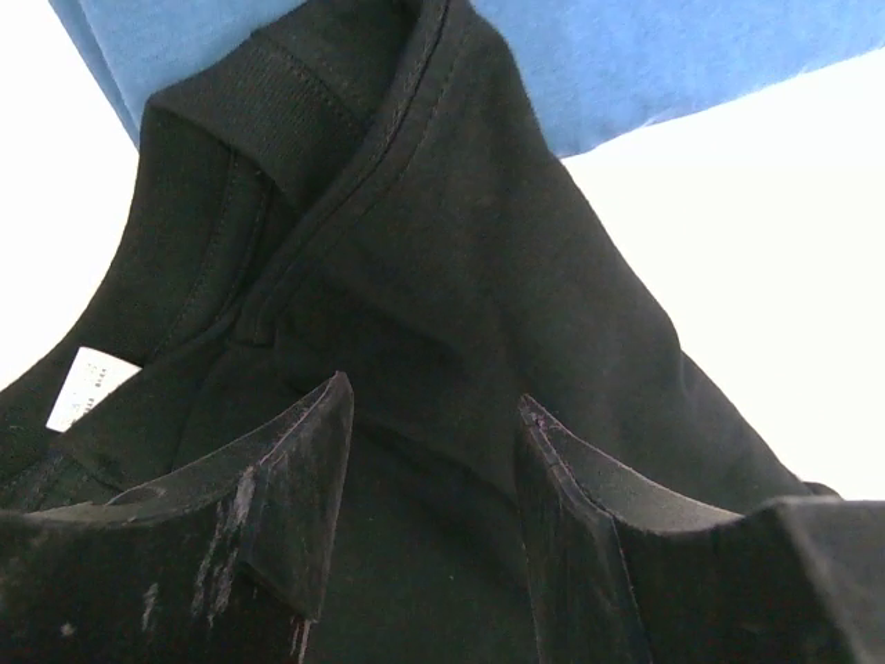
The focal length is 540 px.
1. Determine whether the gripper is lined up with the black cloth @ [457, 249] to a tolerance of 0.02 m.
no
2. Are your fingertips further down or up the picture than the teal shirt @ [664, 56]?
down
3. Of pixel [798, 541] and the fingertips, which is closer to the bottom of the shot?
pixel [798, 541]
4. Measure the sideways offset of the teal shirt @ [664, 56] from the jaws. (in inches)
right: 2.6 in
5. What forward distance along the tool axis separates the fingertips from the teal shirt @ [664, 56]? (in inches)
approx. 2.8 in
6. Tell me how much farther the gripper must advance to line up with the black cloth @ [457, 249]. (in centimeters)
approx. 2.3 cm
